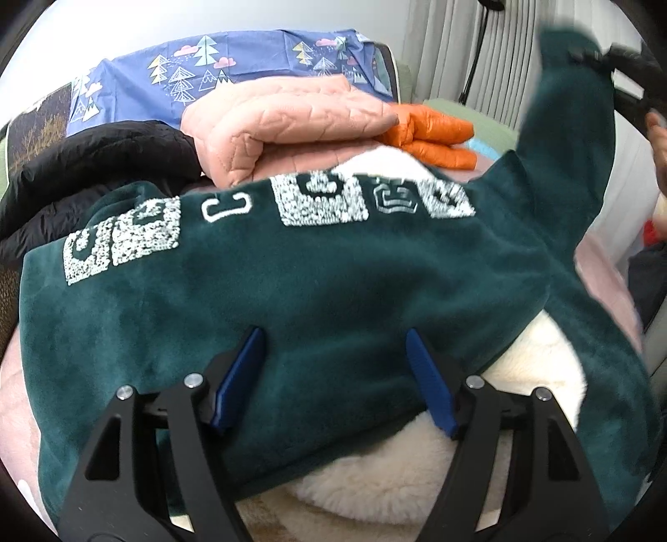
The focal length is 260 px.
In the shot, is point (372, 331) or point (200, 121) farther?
point (200, 121)

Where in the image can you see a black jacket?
[84, 167]

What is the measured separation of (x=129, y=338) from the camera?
8.9cm

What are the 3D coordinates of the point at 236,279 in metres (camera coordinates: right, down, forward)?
(-0.047, 0.006, 0.117)

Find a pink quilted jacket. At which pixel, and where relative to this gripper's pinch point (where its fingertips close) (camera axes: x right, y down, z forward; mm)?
(284,125), offset (-46, -163, 75)

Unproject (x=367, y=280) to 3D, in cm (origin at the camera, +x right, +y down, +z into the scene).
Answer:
(1.6, 0.7, 12.9)

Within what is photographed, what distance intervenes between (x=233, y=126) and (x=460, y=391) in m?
0.246

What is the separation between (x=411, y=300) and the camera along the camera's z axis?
0.134 meters

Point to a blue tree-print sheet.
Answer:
(209, 63)

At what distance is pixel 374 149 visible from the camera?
0.903 ft

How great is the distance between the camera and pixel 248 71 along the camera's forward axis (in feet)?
2.345

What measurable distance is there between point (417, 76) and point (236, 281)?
1588 mm

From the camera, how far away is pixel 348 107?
0.244 m

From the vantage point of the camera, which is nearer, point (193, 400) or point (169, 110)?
point (193, 400)

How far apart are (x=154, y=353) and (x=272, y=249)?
79 millimetres

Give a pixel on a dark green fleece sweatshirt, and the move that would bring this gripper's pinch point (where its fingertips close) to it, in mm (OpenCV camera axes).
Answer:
(292,284), offset (-20, -27, -11)

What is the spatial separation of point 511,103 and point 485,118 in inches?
6.78

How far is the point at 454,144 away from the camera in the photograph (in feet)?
1.298

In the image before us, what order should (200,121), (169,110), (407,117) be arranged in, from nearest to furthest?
(200,121) → (407,117) → (169,110)

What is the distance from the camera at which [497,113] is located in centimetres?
83.2

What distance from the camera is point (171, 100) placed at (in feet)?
2.038
